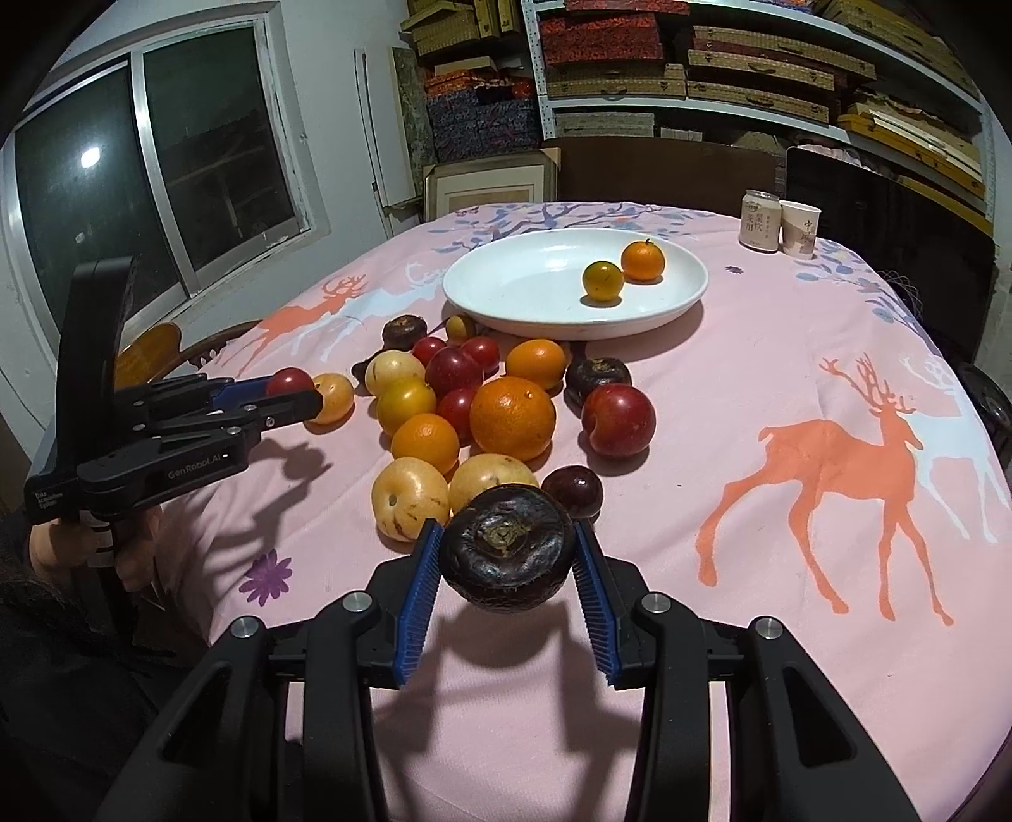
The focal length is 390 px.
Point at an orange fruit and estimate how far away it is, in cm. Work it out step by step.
Position in the image: (511, 409)
Opposite edges: (471, 407), (554, 426)
Apparent size = √((554 - 471)² + (426 - 407)²) = 85 px
Physical size ≈ 4.5 cm
Depth = focal length · physical size / apparent size = 390 · 4.5 / 85 = 20.6 cm
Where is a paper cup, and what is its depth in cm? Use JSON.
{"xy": [799, 220], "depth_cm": 39.2}
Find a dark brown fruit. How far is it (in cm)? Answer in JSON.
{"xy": [507, 549], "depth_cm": 10.9}
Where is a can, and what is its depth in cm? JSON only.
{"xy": [760, 207], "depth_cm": 40.8}
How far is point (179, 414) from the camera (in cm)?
17.1
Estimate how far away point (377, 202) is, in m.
1.42
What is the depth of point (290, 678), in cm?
6.1
